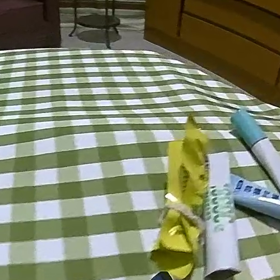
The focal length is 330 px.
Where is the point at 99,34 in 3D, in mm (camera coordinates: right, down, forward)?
(-233, -691, 2075)

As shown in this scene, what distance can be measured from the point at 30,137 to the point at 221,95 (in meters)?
0.228

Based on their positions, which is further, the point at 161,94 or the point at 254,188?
the point at 161,94

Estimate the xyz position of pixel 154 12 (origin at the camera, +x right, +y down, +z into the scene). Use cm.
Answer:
(12.8, -81.7, 200.4)

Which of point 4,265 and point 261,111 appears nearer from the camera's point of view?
point 4,265

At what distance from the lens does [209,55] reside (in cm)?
181.9

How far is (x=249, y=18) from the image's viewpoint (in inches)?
59.91

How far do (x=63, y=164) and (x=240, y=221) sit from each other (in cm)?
11.9

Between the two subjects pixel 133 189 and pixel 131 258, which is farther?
pixel 133 189

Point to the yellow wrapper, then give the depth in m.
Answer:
(183, 198), 0.177 m

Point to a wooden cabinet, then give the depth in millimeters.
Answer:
(253,22), 1518 millimeters

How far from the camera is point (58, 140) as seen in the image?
227mm

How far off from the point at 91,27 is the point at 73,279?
6.886ft

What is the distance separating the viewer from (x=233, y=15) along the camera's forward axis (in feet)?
5.227

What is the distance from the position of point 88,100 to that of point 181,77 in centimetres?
12.7

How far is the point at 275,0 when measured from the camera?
1.347 m

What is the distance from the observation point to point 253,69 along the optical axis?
162.5cm

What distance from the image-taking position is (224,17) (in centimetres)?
164.3

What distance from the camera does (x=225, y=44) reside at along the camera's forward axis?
170.0 centimetres
